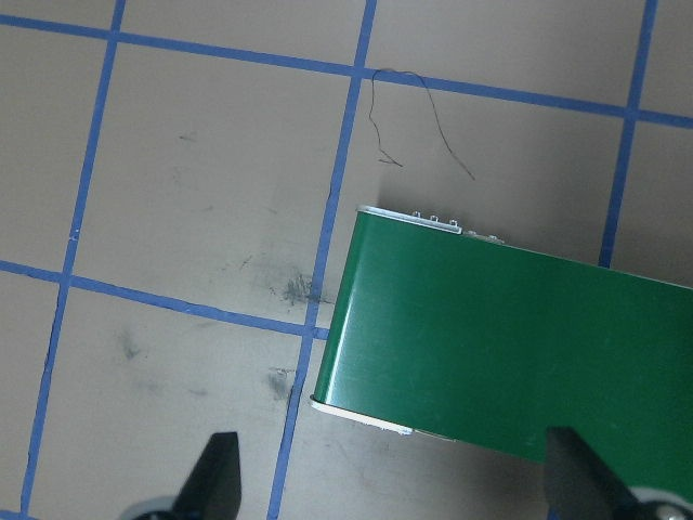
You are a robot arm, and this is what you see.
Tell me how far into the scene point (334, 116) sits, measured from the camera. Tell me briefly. The image puts point (334, 116) at a depth of 461 mm.
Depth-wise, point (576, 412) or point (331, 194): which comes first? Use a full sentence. Measured from the camera, the closer of point (576, 412) and point (331, 194) is point (576, 412).
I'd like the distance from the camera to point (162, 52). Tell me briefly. In camera coordinates, point (162, 52) has a depth of 480 mm.
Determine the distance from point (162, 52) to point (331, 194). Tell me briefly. From point (162, 52) to point (331, 194) it is 215 mm.
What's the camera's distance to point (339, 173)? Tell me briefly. Point (339, 173) sits 459 mm from the camera.
